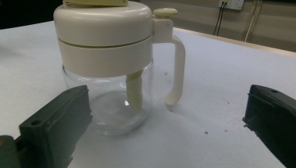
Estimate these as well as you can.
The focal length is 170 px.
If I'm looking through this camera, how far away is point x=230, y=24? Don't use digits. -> one hundred thirty-one centimetres
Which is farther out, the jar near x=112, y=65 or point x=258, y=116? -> the jar near x=112, y=65
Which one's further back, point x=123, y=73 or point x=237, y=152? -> point x=237, y=152
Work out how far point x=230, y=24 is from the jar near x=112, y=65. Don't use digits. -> one hundred forty-five centimetres
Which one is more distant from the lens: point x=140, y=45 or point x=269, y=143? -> point x=140, y=45
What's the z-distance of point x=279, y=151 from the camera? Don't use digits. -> seven centimetres
